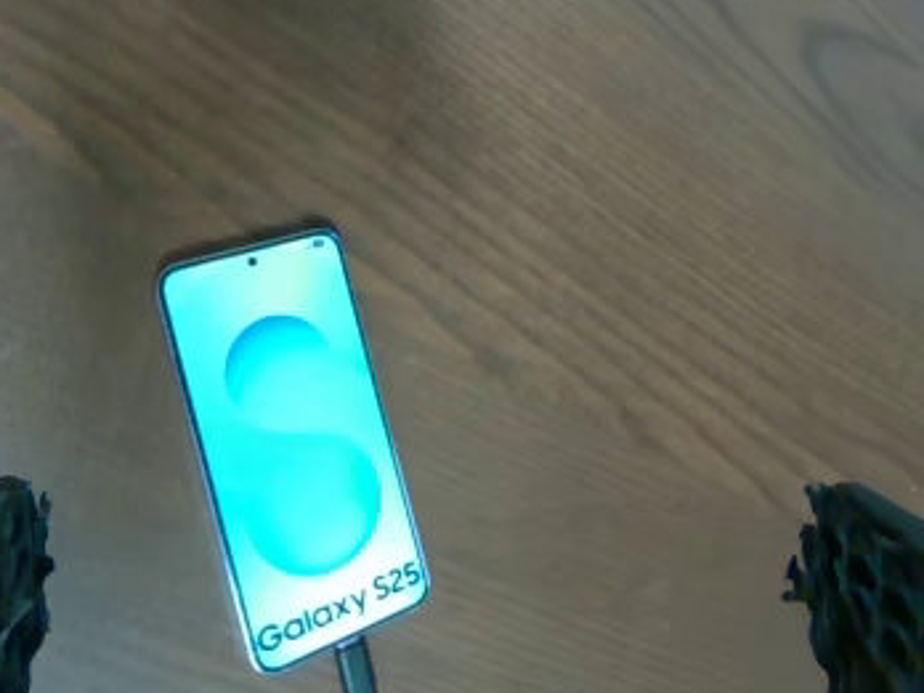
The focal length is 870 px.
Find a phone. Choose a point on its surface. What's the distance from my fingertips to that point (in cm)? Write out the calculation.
Where the fingertips would meet: at (413, 533), depth ≈ 9.5 cm
Phone: at (327, 574), depth ≈ 30.9 cm
Ahead = object depth - fingertip depth = 30.9 - 9.5 = 21.4 cm
Right of the fingertips ≈ -3.3 cm
Down from the fingertips ≈ 9.1 cm
Total distance = √(ahead² + right² + down²) = √(21.4² + (-3.3)² + 9.1²) = 23.5 cm
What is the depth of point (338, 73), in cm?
34.6
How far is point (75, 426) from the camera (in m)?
0.285
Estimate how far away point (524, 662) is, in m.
0.348
